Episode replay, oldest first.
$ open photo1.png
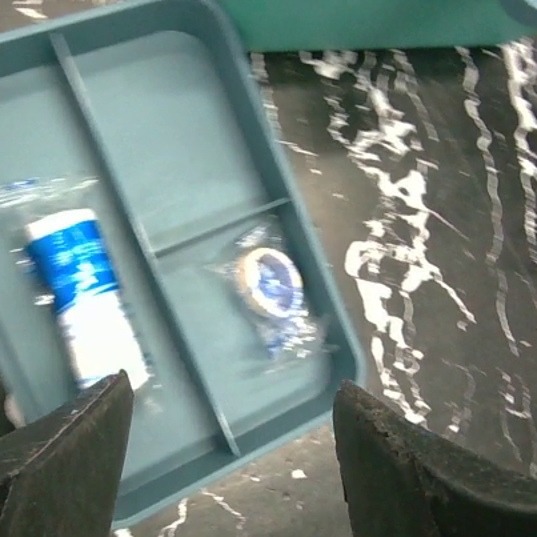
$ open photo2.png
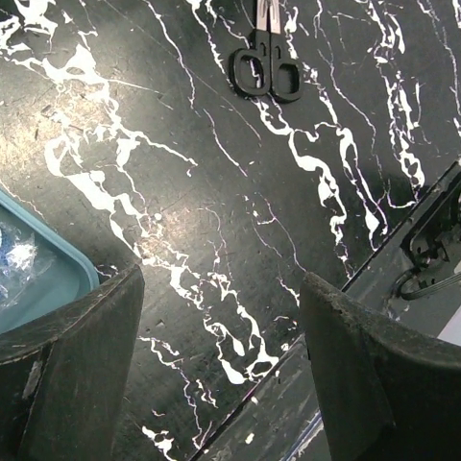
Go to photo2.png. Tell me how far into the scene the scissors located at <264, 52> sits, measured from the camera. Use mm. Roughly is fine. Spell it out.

Two hundred seventy-one millimetres.

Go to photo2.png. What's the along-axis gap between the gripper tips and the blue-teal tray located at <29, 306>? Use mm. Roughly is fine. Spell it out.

Sixteen millimetres.

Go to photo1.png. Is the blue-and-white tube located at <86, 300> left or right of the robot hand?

Left.

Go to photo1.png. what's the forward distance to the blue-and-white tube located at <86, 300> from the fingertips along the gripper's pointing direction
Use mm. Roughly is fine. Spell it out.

Seventy millimetres.

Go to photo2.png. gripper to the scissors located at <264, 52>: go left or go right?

Right.

